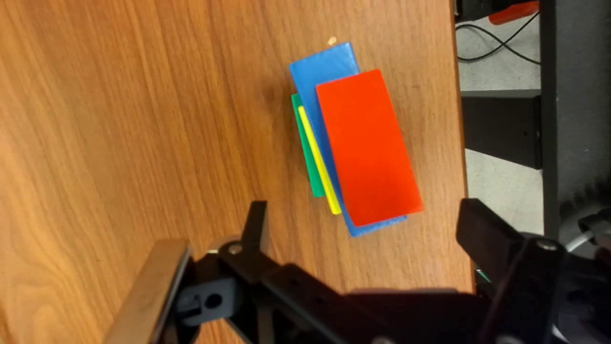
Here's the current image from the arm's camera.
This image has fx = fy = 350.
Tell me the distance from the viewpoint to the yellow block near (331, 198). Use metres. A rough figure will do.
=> 0.19 metres.
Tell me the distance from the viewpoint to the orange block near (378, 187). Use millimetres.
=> 151 millimetres.
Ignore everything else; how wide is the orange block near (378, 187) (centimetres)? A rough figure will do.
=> 3 centimetres.
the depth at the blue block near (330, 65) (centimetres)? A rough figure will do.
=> 16 centimetres.
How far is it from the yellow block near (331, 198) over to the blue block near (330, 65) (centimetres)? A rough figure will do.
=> 7 centimetres.
